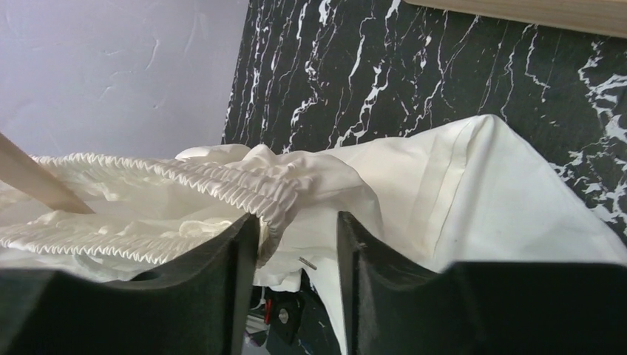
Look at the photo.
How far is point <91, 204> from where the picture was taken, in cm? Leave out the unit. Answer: 18.7
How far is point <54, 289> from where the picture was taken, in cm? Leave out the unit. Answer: 3.3
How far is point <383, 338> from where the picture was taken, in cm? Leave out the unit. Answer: 6.2
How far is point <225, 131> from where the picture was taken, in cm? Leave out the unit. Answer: 65.6
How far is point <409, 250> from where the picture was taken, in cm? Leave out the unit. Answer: 28.4
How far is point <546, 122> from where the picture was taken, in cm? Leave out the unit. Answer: 22.5
